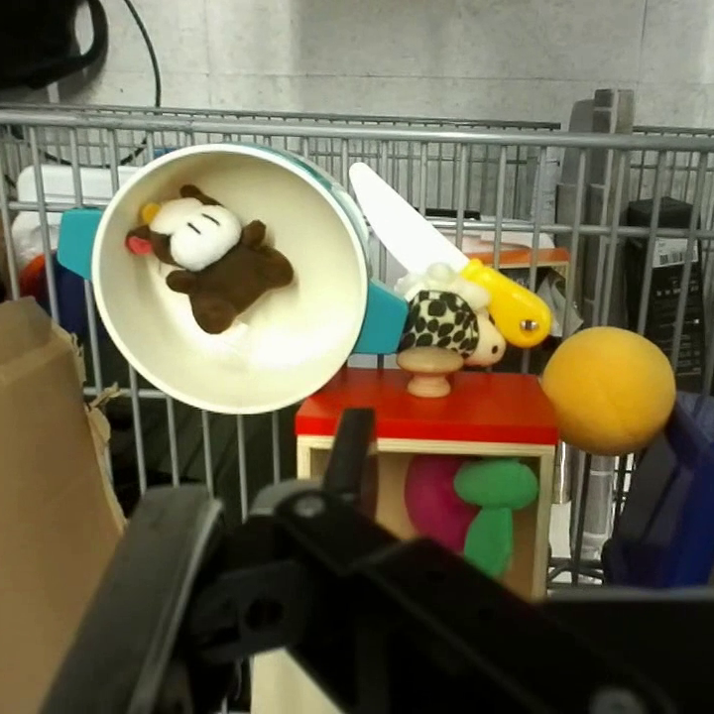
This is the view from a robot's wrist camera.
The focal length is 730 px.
Does the cream-white bowl stretch wider than 50 mm? (Y/N) -> Y
